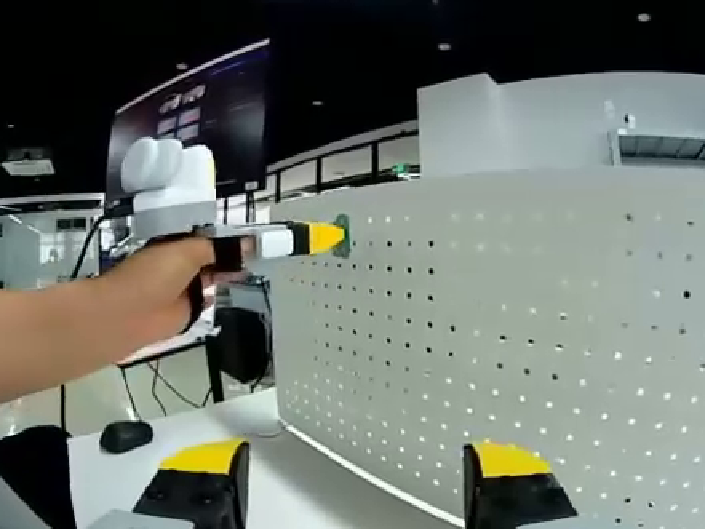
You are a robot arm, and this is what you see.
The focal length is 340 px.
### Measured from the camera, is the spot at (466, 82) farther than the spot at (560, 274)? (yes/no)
yes

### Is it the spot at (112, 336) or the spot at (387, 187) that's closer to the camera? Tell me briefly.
The spot at (112, 336), it seems.

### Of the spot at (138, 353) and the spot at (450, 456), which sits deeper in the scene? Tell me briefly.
The spot at (138, 353) sits farther back.

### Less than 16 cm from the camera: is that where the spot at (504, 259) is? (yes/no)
no

